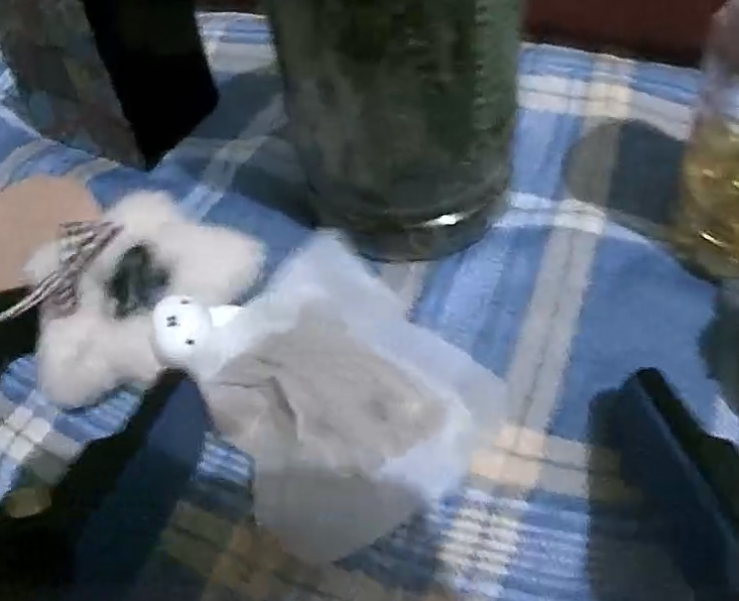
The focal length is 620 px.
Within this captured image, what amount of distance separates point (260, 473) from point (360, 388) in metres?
0.03

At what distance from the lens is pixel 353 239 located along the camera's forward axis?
151 mm

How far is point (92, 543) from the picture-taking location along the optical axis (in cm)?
7.1

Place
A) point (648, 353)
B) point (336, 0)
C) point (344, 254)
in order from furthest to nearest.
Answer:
point (344, 254)
point (648, 353)
point (336, 0)

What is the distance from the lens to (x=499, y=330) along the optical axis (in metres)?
0.13

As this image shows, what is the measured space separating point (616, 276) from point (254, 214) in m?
0.10

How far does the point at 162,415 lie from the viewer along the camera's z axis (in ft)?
0.33

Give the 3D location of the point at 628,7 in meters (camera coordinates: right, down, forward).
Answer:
(0.086, -0.096, 0.176)

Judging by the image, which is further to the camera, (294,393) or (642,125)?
(642,125)

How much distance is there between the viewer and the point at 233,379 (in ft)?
0.38

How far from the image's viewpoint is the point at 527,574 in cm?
10.2

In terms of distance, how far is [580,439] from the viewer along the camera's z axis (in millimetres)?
117

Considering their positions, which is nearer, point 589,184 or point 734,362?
point 734,362

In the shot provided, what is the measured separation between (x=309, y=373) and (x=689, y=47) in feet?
0.55

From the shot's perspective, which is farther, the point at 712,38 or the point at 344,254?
the point at 344,254

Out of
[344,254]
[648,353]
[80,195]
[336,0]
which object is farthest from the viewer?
[80,195]

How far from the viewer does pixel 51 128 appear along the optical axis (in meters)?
0.20

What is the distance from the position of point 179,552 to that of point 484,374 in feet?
0.24

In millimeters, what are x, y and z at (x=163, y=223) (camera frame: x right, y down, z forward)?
(-52, -18, 150)

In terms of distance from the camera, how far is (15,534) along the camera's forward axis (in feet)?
0.22

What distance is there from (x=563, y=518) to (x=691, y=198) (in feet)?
0.27

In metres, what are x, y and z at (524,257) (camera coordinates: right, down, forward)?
(0.037, -0.010, 0.145)

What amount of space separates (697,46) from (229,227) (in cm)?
16.5
